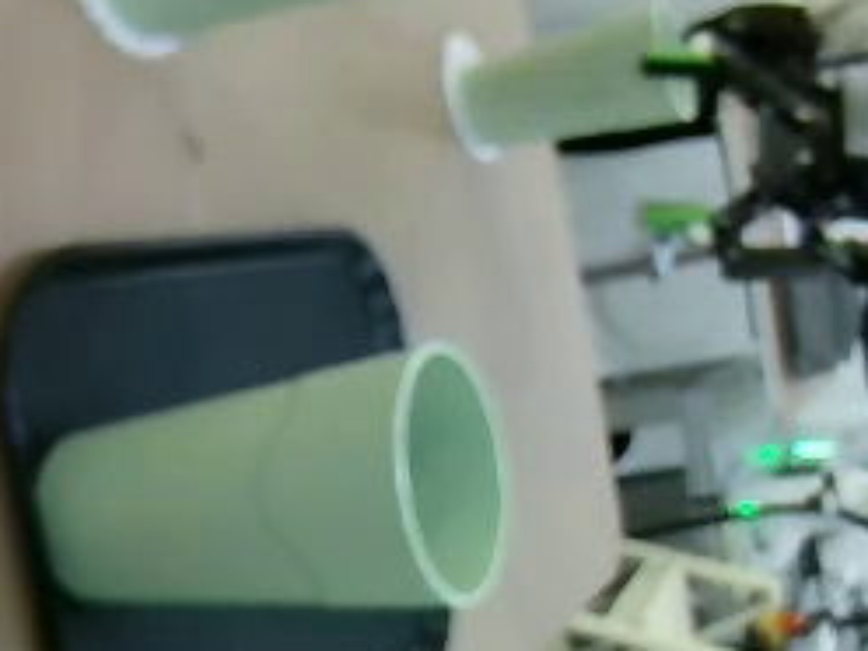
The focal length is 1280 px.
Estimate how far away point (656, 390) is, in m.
2.773
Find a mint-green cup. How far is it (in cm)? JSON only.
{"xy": [337, 488], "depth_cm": 39.3}
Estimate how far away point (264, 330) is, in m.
0.628
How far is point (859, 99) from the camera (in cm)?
57.2
